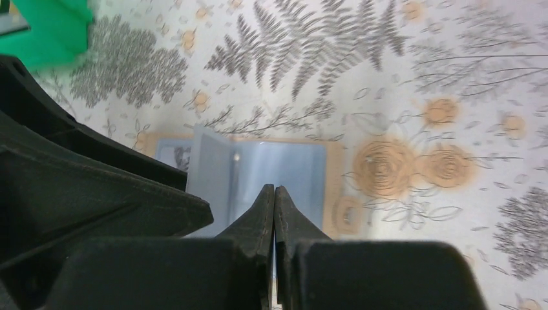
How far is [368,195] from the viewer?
0.645ft

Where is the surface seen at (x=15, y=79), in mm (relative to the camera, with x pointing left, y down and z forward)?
(122, -37, 129)

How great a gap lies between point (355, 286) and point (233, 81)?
0.716 ft

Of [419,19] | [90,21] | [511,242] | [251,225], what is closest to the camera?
[251,225]

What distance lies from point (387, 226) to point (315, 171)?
62 millimetres

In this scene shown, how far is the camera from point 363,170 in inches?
7.86

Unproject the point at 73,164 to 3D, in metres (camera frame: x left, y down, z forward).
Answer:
(0.079, 0.002, 0.107)

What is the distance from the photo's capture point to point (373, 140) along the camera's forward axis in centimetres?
20.1

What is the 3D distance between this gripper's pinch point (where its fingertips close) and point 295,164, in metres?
0.064

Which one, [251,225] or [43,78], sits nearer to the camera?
[251,225]

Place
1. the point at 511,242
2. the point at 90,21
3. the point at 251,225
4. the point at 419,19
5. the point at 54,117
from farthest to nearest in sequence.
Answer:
the point at 90,21 → the point at 419,19 → the point at 511,242 → the point at 54,117 → the point at 251,225

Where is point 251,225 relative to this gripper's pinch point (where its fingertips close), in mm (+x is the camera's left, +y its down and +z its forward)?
(7, 3, -60)

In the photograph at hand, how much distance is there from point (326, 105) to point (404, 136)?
2.38 inches

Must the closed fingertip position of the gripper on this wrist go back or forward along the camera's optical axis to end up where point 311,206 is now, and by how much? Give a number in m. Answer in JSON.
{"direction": "forward", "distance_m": 0.054}

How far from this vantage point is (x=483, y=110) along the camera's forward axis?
0.622 ft

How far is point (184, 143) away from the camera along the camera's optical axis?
23.0cm

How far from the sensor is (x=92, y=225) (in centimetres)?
11.7

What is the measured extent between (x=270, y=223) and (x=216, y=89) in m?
0.167

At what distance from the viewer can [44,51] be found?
0.742 feet

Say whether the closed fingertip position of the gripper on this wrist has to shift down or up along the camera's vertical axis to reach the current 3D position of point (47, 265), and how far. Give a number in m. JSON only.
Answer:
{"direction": "down", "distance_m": 0.027}

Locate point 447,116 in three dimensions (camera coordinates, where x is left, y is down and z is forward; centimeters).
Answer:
(-11.9, -2.9, 19.4)

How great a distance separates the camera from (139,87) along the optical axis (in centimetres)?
24.6

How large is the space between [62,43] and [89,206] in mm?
190

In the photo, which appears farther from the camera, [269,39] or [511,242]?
[269,39]

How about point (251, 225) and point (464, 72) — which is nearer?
point (251, 225)

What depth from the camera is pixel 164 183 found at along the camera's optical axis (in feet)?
0.542

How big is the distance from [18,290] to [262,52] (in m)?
0.203
